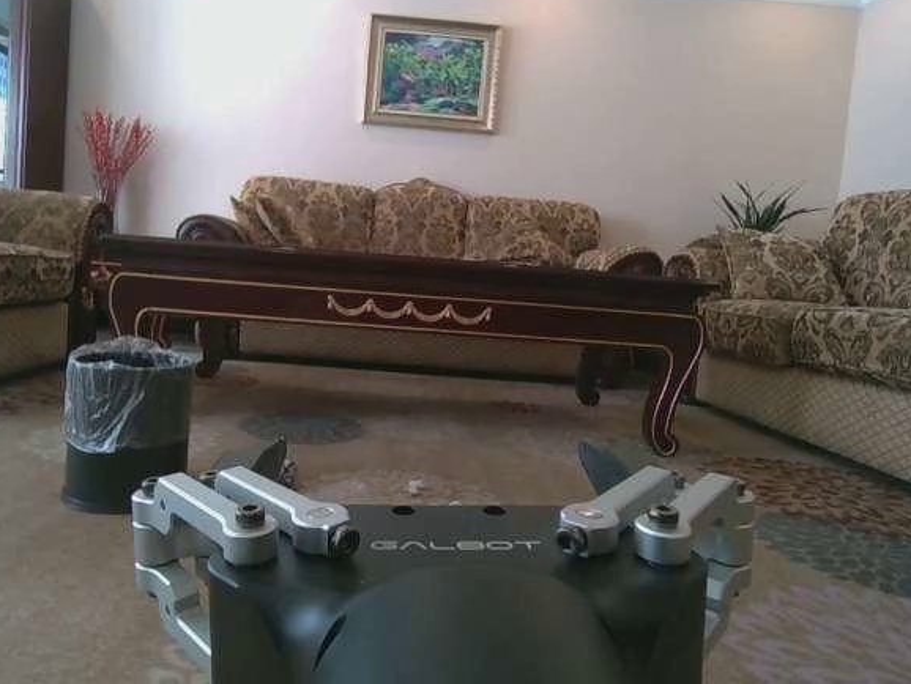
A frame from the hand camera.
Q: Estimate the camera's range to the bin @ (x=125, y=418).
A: 1.066 meters
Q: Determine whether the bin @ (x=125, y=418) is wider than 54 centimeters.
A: No
